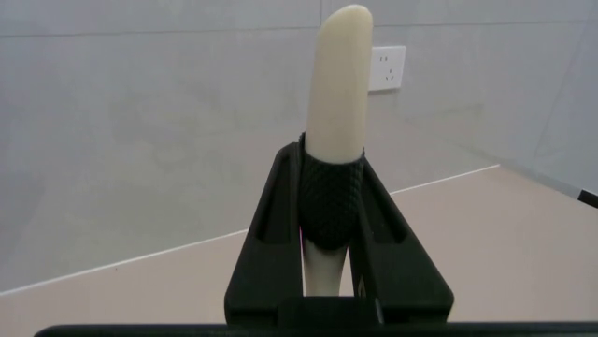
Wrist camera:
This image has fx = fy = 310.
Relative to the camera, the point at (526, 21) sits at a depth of 65.5 cm.
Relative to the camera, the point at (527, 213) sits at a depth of 68.1 cm.
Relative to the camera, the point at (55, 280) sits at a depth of 50.9 cm.
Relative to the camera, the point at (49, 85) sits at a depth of 39.5 cm.
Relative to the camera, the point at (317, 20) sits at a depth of 49.2 cm.
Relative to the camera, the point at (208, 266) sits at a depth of 53.8 cm.
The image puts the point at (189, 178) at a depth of 52.7 cm.
